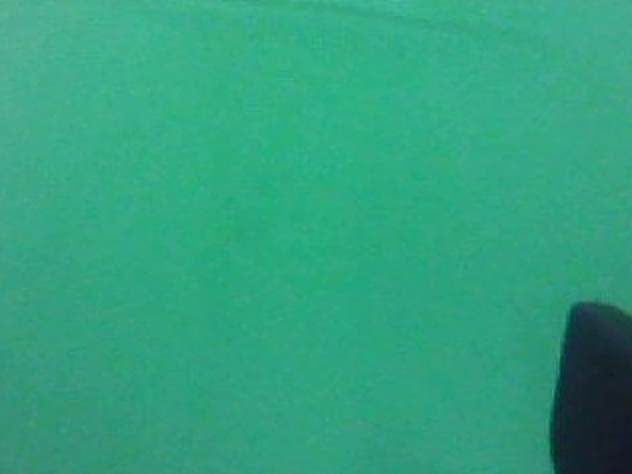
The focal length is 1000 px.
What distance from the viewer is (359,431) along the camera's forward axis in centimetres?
33.6

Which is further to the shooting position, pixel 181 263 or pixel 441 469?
pixel 181 263

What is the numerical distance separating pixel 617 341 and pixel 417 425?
0.23m

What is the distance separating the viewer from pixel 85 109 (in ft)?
1.29

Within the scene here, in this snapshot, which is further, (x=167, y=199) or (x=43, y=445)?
(x=167, y=199)

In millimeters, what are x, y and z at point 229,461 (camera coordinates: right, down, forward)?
(-28, 71, 331)

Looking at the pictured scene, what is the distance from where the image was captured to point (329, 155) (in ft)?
1.26

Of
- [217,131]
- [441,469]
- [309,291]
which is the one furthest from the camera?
[217,131]

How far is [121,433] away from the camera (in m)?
0.34

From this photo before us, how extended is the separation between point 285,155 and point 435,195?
0.06 metres

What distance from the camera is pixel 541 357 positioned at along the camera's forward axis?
13.67 inches

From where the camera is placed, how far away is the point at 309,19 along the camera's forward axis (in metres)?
0.41

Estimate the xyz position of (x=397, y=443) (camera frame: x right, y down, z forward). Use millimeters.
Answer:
(25, 65, 334)

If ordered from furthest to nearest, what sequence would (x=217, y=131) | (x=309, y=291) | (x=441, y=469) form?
(x=217, y=131), (x=309, y=291), (x=441, y=469)

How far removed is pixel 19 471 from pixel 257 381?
0.269 ft

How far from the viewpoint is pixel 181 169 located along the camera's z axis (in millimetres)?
382

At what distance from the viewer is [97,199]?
375 millimetres

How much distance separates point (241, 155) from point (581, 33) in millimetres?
148

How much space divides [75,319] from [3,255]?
0.129ft

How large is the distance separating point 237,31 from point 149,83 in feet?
0.14

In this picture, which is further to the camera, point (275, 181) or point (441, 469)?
point (275, 181)

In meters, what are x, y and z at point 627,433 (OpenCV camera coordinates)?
(0.032, 0.020, 0.111)

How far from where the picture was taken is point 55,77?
15.81 inches
